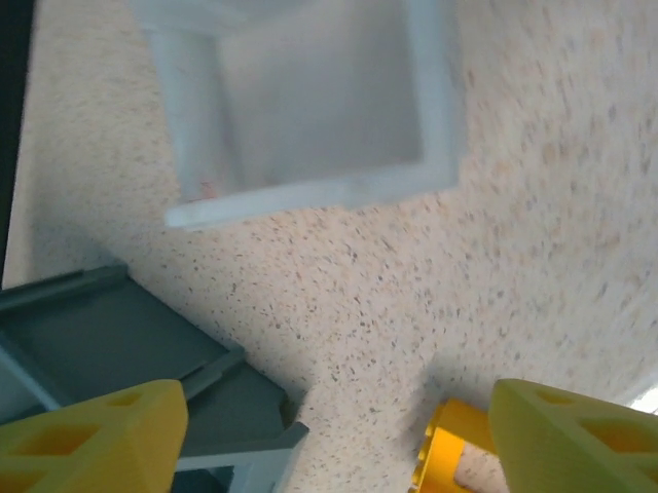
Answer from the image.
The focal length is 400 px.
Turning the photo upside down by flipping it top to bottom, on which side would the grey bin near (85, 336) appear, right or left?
Left
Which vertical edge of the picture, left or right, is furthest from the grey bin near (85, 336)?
Right
